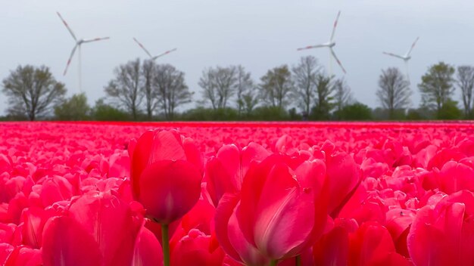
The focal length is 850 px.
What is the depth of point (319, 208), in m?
0.542
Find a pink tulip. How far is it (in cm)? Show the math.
Pixel: (282, 206)
Endpoints: (269, 258), (288, 158)
Size in pixels = sqrt((288 - 269)^2 + (258 - 158)^2) = 102 px
True size: about 6.5 cm
Distance = focal length * true size / size in pixels = 850 * 6.5 / 102 = 54.2 cm
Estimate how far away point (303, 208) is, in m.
0.541
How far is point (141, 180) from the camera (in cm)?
54.7
